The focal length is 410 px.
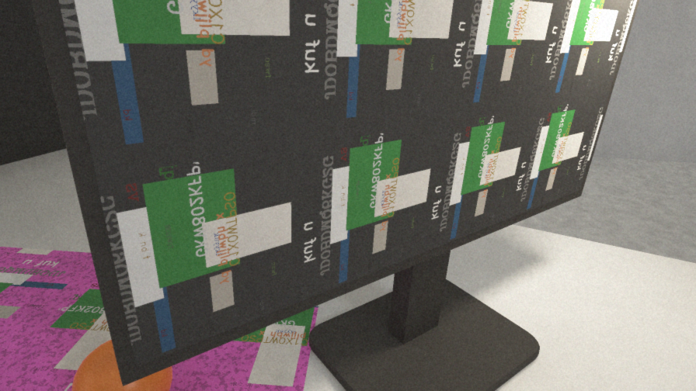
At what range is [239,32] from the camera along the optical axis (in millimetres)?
219

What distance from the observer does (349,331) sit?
0.462 m

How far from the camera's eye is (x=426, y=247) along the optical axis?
0.392 metres

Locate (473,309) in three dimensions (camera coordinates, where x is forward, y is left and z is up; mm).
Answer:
(509, -155, -140)

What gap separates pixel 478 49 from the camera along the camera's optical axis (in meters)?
0.337

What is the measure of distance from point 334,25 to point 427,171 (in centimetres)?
15.2

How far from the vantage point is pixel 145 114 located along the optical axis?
0.674 ft

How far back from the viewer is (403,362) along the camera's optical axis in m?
0.424

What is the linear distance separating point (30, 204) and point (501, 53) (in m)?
0.806

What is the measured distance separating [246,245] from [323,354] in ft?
0.696

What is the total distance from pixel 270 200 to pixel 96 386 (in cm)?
21.3

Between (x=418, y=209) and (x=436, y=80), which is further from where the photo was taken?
(x=418, y=209)

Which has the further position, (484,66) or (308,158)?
(484,66)

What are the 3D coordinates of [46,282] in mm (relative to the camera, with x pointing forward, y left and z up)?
(534, 391, -112)

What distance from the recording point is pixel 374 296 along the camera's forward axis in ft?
1.766

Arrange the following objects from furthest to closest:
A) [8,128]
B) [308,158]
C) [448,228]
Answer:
[8,128] > [448,228] > [308,158]

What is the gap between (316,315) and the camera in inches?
19.66
